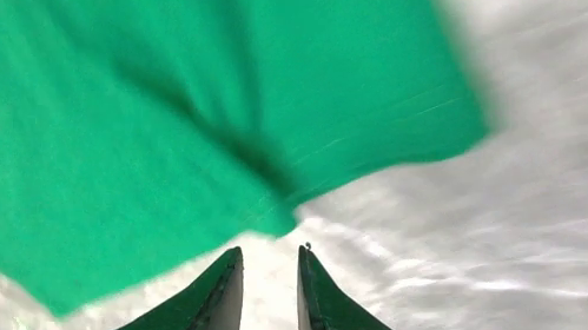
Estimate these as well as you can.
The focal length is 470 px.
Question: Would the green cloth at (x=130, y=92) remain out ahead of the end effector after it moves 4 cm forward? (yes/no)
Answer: Yes

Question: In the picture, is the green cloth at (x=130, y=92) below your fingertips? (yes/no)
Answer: No.

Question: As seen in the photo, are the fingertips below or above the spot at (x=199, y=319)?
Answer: In the photo, the fingertips are above the spot at (x=199, y=319).

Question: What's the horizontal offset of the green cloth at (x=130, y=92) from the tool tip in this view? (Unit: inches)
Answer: Maybe 2.4 in to the left.

